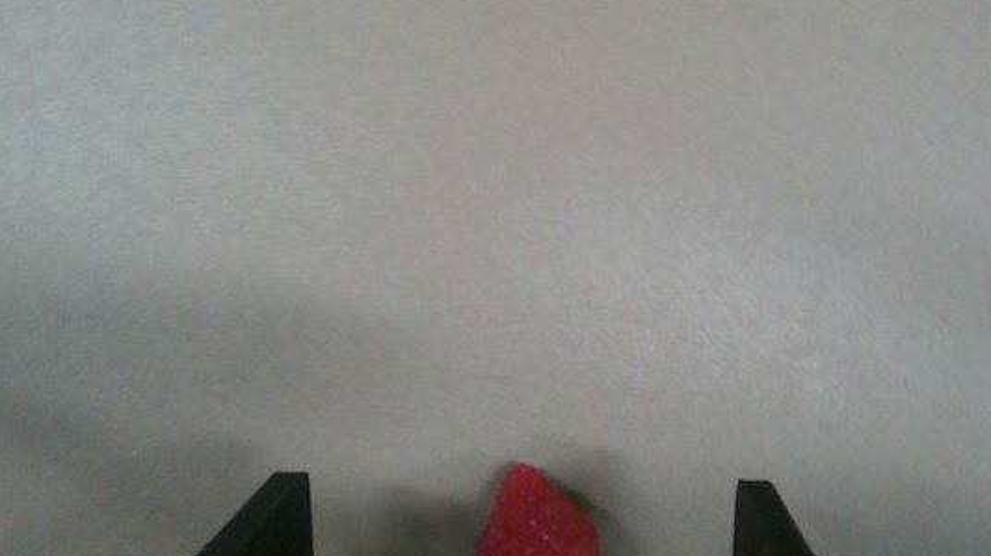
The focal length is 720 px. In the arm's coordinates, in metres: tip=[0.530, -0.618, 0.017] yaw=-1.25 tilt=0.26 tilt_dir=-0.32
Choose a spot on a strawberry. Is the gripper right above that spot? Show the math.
Strawberry: at (540, 545)
Going straight down, the gripper lands at: (520, 510)
Gap right in the image ≈ 0.004 m
Gap up in the image ≈ -0.008 m
Image right, in the arm's axes = (cos(yaw), sin(yaw)) = (cos(-1.25), sin(-1.25)) = (0.315, -0.949)
Image up, in the arm's axes = (-sin(yaw), cos(yaw)) = (0.949, 0.315)
Move = gap right × image right + gap up × image up = 0.004 × (0.315, -0.949) + (-0.008) × (0.949, 0.315) = (-0.006, -0.006) m
New position = tip + move = (0.530, -0.618) + (-0.006, -0.006) = (0.524, -0.624) m
Distance to move = √((-0.006)² + (-0.006)²) = 0.008 m
Lined up (within 0.02 m)? 0.008 < 0.02, so yes
